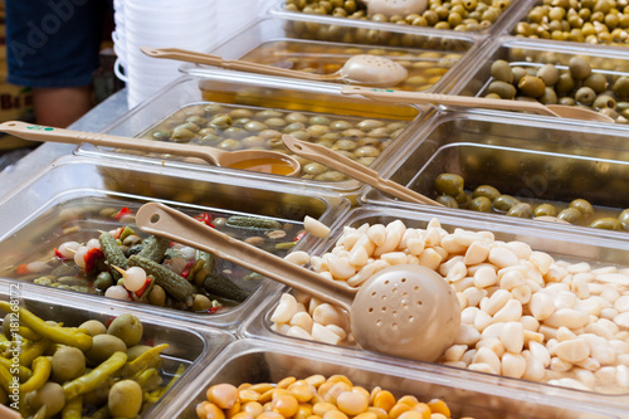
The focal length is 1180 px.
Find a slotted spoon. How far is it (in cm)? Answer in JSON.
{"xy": [474, 103], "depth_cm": 123.3}
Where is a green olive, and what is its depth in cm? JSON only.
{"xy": [105, 347], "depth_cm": 85.6}
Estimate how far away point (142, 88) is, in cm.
142.3
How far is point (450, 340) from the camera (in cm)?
86.4
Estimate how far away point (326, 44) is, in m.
1.555
